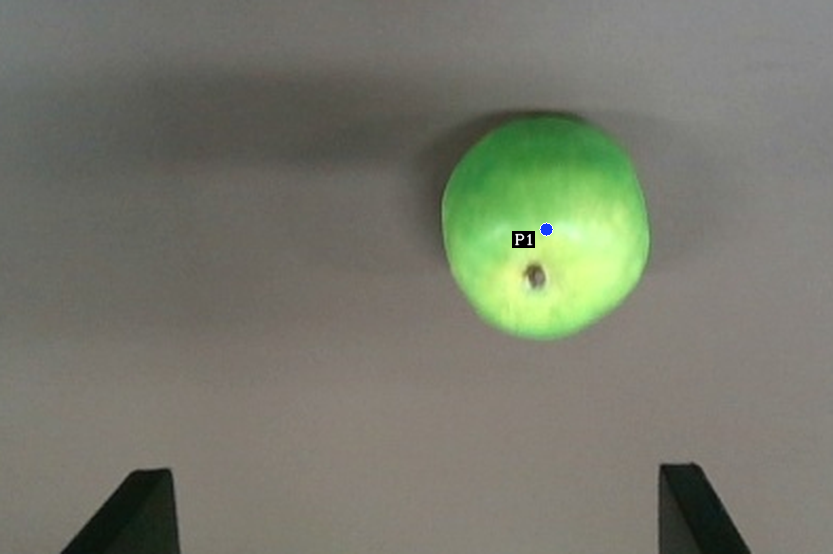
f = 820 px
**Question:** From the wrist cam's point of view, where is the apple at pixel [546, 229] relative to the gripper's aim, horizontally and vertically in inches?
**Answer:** 1.5 inches to the right, 1.1 inches up

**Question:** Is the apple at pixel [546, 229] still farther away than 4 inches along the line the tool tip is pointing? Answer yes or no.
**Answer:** yes

